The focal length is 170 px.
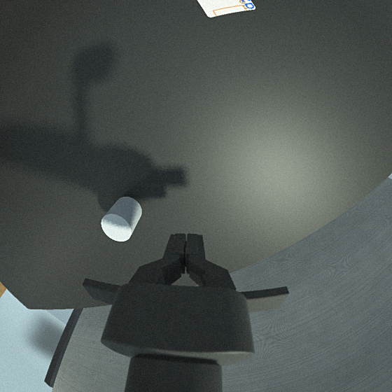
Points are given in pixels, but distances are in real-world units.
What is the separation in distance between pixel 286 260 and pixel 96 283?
63.5 centimetres

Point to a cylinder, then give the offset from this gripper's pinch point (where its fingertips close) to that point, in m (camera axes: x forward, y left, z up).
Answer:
(122, 219), offset (0.026, 0.064, 0.015)

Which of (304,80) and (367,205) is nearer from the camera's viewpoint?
(304,80)

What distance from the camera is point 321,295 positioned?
0.361 meters

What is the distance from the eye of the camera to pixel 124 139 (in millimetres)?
161

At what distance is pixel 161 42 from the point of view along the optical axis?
118mm

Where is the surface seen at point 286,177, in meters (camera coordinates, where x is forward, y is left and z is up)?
(0.176, -0.101, 0.021)

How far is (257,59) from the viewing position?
124mm

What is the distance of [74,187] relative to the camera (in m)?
0.184

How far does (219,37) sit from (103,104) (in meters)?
0.133

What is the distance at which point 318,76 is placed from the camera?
0.124 meters

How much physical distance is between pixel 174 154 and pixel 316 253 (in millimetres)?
601

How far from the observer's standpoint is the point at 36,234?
0.743ft

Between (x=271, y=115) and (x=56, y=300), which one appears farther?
(x=56, y=300)

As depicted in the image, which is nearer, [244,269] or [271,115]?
[271,115]

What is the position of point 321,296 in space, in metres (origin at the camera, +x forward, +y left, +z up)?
(0.357, -0.372, -0.299)

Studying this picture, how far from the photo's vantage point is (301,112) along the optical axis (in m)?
0.144

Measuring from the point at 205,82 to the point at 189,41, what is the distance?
0.157 feet
